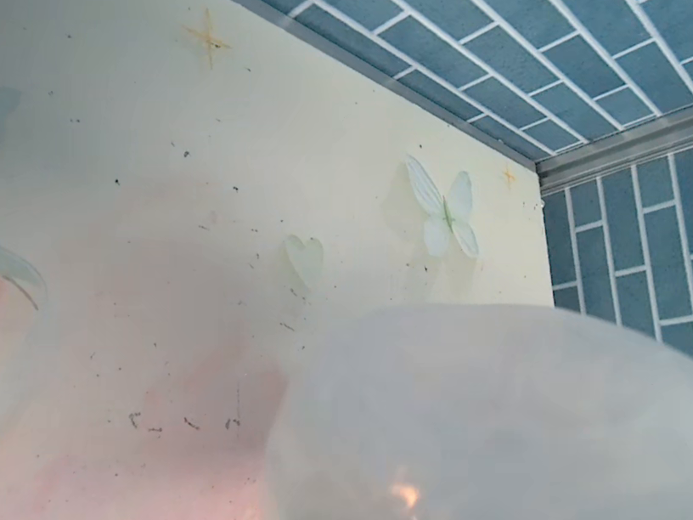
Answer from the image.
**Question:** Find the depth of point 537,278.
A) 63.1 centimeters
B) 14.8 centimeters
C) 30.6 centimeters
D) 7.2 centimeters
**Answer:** A

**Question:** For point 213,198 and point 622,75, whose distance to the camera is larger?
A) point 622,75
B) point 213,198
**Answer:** A

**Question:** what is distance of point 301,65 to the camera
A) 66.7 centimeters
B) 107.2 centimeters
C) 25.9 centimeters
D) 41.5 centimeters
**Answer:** D

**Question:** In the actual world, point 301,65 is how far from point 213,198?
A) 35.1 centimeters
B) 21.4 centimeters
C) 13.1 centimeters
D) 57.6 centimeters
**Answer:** C

